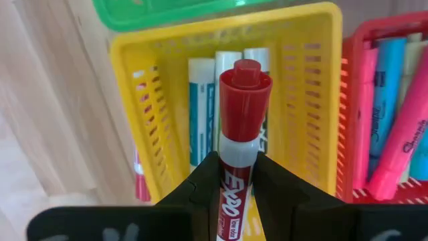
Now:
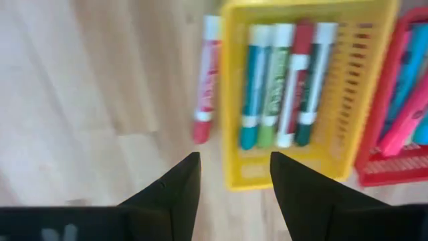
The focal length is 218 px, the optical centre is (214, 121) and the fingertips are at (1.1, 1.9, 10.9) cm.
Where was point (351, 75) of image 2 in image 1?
[311, 106]
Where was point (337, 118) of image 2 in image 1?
[308, 160]
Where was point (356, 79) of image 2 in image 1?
[317, 110]
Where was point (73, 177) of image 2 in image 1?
out of view
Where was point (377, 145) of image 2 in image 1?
[366, 184]
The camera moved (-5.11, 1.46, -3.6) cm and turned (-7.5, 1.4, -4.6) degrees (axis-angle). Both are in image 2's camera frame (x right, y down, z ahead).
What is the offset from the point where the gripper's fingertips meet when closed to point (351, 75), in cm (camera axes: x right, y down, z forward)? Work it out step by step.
Match in image 1: (311, 106)
Lens distortion: small
Without the rotation = (311, 106) rotated by (7.5, -1.4, 4.6) degrees = (308, 85)
Shift in x = 308 - 351 = -43 px
Pixels from centre = 308 - 214 = 94 px
Depth = (focal length · move right - pixels from centre · move ahead) / shift = (218 · (-5.11) - 94 · (-3.6)) / (-43) = (-1113.98 - (-338.4)) / (-43) = -775.58 / (-43) = 18.0 cm
Right of the camera = (x - centre x) · depth / focal length = (351 - 214) · 18.0 / 218 = 11.3 cm
Down from the camera = (y - centre y) · depth / focal length = (75 - 121) · 18.0 / 218 = -3.8 cm
Offset = (right, down, depth) - fingertips = (11.3, -3.8, 18.0) - (1.1, 1.9, 10.9) = (10.2, -5.7, 7.1) cm
If I closed now, would that point be between the fingertips? no
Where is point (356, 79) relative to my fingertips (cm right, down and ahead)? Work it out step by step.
Match in image 1: (317, 110)
Lens distortion: small
Without the rotation = (317, 110) rotated by (7.5, -1.4, 4.6) degrees = (314, 90)
Shift in x = 314 - 356 = -42 px
Pixels from centre = 314 - 214 = 100 px
Depth = (focal length · move right - pixels from centre · move ahead) / shift = (218 · (-5.11) - 100 · (-3.6)) / (-42) = (-1113.98 - (-360)) / (-42) = -753.98 / (-42) = 18.0 cm
Right of the camera ≈ 11.9 cm
Down from the camera ≈ -3.5 cm
Offset = (right, down, depth) - fingertips = (11.9, -3.5, 18.0) - (1.1, 1.9, 10.9) = (10.8, -5.4, 7.1) cm
If I closed now, would that point be between the fingertips? no
